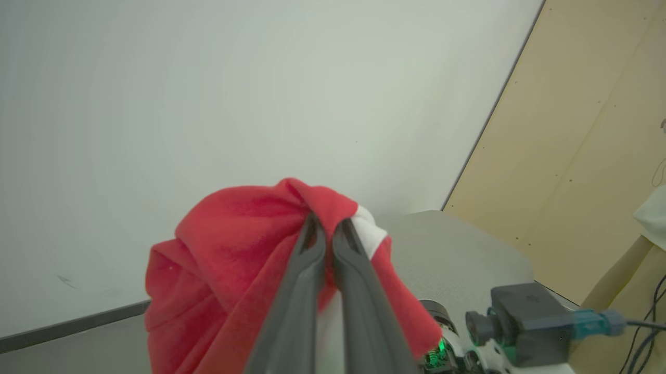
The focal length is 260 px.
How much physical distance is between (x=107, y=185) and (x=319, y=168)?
23.46 inches

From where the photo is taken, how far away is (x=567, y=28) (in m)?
1.12

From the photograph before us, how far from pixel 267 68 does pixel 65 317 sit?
80.2cm

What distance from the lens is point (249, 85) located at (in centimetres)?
64.5

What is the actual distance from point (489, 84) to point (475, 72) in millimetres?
252

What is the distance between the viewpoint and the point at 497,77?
5.078ft

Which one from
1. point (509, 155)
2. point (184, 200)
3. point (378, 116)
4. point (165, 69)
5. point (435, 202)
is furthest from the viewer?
point (435, 202)

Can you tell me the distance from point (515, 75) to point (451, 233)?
109.5 centimetres

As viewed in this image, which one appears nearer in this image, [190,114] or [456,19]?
[190,114]

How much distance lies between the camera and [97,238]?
1.836 ft

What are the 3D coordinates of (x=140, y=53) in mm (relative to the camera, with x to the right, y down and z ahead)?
(-385, -293, 480)

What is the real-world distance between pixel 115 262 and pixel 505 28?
201.8 cm

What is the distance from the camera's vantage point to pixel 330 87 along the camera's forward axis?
31.62 inches

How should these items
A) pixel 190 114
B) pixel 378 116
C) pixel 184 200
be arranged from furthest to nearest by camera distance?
pixel 378 116, pixel 184 200, pixel 190 114

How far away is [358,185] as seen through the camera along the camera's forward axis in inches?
43.22

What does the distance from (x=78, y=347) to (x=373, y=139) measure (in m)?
1.13

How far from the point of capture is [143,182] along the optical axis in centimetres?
58.0

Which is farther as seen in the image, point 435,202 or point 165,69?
point 435,202

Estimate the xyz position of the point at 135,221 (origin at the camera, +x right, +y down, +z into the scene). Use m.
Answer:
(-0.484, 0.054, 0.601)

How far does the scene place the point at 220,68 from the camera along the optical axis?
586mm

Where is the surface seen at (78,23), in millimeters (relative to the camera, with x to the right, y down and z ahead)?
(-447, -312, 404)

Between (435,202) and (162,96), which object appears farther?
(435,202)

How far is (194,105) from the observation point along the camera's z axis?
0.58 m
